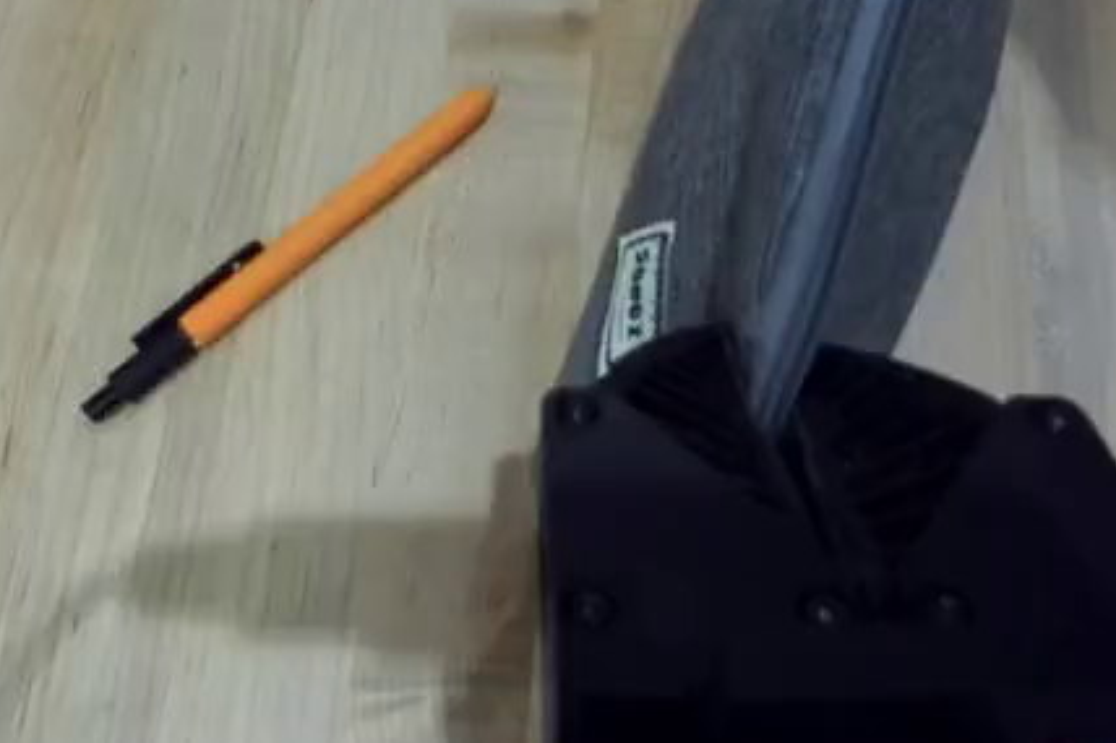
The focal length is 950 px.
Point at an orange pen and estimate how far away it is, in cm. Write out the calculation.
Location: (262, 267)
Edges: (83, 411), (486, 89)
Size in the image = √((486 − 83)² + (411 − 89)²) = 516 px
Physical size ≈ 14.5 cm
Distance from the camera = focal length × physical size ÷ size in the image = 950 × 14.5 ÷ 516 = 26.7 cm
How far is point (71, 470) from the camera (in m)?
0.25
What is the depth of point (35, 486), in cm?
25.2
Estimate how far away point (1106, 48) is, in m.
0.31
